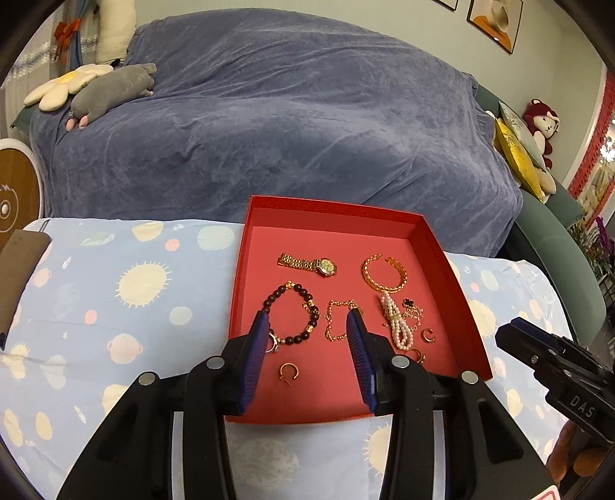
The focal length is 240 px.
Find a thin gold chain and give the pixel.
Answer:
(338,319)

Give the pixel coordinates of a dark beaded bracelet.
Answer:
(294,314)

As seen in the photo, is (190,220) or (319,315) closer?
(319,315)

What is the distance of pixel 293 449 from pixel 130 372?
16.0cm

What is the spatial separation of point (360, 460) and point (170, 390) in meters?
0.180

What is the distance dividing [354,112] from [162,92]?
86.1 centimetres

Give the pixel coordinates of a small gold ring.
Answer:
(288, 372)

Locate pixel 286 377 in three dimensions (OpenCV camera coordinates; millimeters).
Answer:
(-20, 105, 193)

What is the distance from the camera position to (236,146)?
0.598m

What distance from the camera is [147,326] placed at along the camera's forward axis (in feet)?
0.623

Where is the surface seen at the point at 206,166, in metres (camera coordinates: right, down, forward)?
(-0.301, -0.271, 0.619)

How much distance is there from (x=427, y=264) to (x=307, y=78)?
90.9 centimetres

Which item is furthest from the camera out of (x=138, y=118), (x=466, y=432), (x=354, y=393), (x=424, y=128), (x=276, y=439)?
(x=424, y=128)

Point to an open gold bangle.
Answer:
[384, 271]

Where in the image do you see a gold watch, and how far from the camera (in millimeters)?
[309, 264], 279 millimeters

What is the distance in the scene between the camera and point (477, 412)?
48 mm

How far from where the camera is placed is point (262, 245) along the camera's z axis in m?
0.289

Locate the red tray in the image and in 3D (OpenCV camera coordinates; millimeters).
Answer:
(435, 248), at (166, -14, 283)

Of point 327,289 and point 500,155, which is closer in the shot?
point 327,289

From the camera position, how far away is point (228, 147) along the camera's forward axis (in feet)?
1.953

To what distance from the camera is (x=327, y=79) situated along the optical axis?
79.3 centimetres

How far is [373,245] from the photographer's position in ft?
1.059

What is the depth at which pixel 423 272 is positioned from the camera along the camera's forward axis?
1.002 ft
